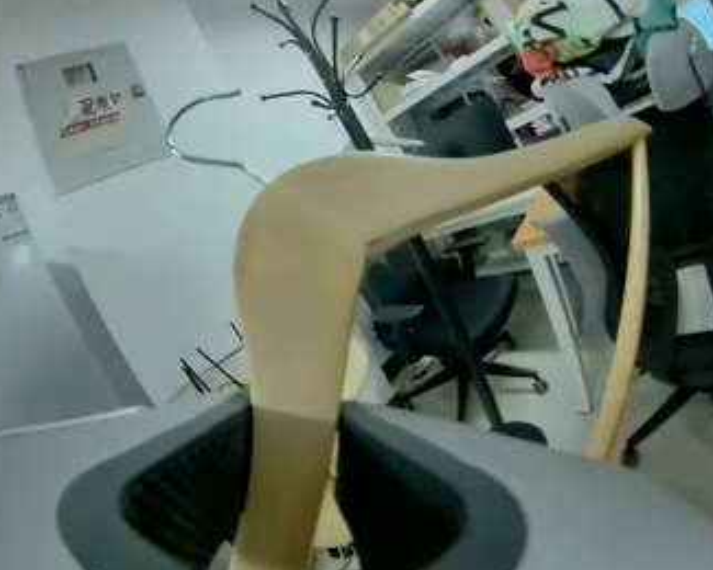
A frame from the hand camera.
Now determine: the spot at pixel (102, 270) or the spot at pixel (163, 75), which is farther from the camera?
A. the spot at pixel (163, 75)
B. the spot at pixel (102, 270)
A
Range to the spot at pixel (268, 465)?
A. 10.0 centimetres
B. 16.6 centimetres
A
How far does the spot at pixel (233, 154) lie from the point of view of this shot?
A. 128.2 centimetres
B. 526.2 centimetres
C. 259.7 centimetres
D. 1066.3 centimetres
A
